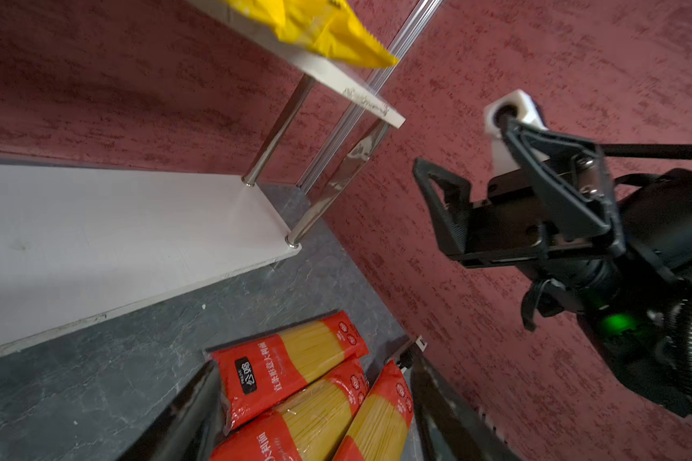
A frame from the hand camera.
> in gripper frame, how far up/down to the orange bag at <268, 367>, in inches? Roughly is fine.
10 inches down
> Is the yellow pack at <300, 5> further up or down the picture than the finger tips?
up
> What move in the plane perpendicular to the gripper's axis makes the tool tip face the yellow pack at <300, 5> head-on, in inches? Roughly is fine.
0 inches left, 4 inches up
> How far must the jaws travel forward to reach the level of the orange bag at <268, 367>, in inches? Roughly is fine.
7 inches
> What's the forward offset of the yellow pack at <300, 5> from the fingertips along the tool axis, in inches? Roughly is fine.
4 inches
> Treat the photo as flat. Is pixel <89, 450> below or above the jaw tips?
below
